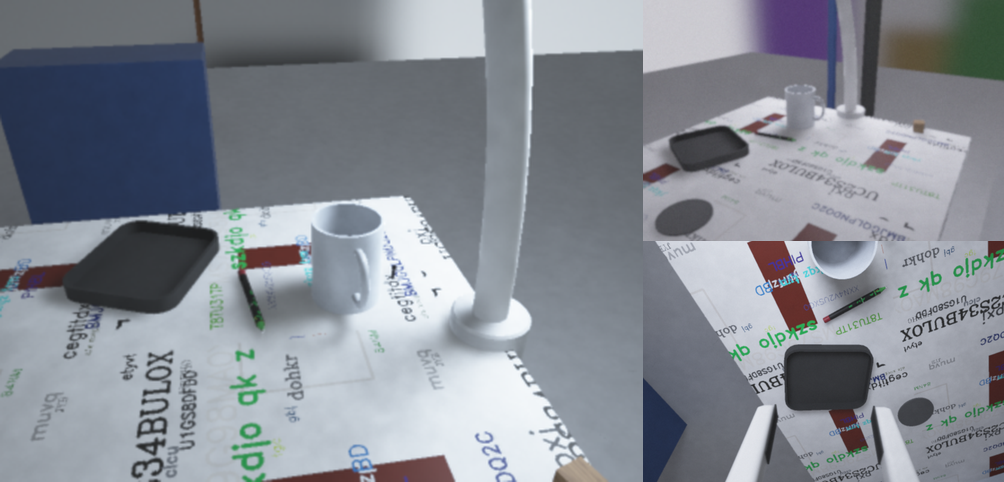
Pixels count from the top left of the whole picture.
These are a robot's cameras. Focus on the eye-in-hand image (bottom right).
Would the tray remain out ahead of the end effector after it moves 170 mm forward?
Yes
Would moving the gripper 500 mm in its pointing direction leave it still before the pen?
No
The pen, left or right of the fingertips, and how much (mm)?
Best guess: 48 mm to the right.
